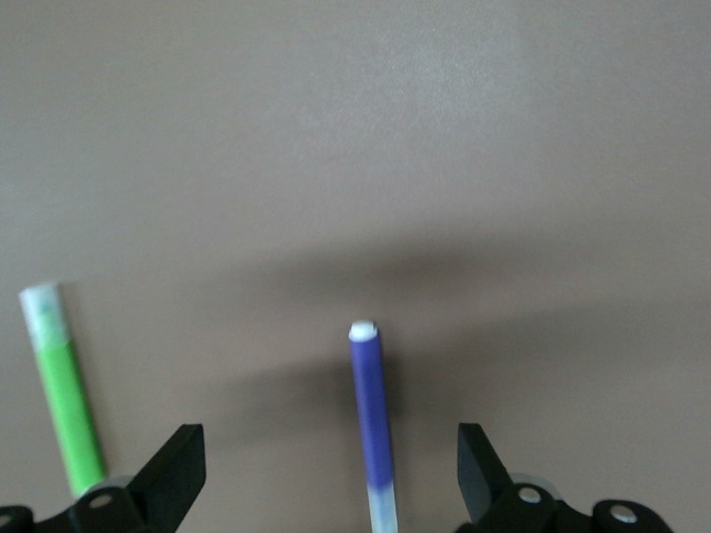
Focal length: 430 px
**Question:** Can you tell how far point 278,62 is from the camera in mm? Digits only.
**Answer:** 194

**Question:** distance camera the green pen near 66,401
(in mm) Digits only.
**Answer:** 234

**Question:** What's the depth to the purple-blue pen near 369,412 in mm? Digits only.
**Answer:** 217

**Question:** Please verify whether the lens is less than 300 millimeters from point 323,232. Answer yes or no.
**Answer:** Yes.

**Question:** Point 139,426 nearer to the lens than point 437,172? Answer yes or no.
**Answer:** No.

